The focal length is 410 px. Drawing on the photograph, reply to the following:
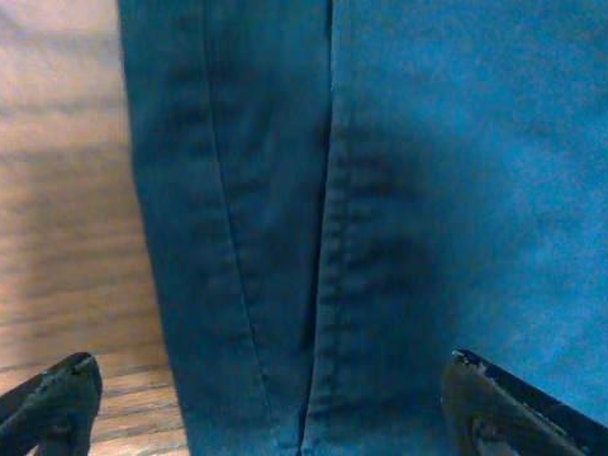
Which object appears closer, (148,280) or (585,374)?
(148,280)

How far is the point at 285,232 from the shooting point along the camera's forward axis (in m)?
0.121

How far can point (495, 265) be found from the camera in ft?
0.454

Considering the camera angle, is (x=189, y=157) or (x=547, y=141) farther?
(x=547, y=141)

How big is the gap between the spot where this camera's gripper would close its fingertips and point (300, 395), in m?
0.030

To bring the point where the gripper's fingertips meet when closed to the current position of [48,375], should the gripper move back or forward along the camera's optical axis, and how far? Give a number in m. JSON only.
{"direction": "back", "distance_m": 0.020}

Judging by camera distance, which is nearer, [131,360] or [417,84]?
[131,360]

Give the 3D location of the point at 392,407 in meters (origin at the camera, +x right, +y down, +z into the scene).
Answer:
(0.027, 0.055, 0.127)

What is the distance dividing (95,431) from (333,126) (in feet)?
0.360

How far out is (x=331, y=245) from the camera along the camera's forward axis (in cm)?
12.3

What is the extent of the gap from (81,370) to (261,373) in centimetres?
5.0

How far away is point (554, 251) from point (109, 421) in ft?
0.484

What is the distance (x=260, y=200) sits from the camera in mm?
120

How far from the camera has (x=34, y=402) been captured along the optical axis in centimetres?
6.8

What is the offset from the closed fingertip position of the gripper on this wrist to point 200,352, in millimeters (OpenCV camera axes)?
(-20, 1, 18)

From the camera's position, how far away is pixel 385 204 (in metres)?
0.129

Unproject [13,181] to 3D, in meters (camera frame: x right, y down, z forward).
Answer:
(-0.082, -0.013, 0.110)

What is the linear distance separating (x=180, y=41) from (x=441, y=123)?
0.084 m

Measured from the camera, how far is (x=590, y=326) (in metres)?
0.145

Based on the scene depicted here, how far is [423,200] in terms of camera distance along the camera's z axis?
0.132 metres

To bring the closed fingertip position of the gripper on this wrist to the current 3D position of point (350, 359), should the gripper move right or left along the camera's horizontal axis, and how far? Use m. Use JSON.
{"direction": "right", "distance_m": 0.022}

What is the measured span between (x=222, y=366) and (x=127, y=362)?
26 mm

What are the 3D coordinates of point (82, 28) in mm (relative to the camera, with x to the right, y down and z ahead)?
(-65, -59, 115)

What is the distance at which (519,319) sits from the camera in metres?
0.140
